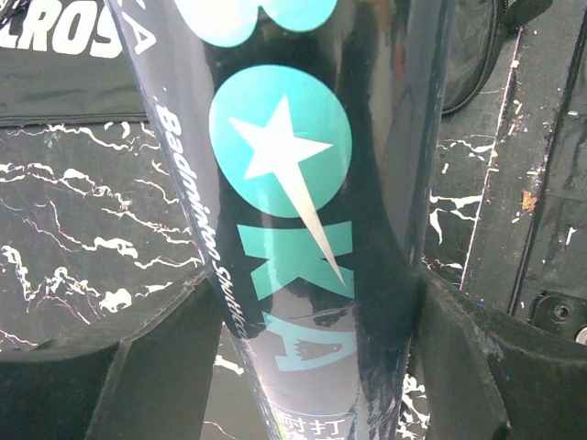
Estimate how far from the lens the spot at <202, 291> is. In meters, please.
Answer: Somewhere near 0.121 m.
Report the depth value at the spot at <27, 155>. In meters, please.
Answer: About 0.421 m.
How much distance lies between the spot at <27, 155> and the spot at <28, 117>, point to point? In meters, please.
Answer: roughly 0.039 m
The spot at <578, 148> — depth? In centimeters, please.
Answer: About 23.5 cm.
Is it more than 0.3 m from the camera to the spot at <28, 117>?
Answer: Yes
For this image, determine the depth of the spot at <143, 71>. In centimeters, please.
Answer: Looks like 7.5 cm.
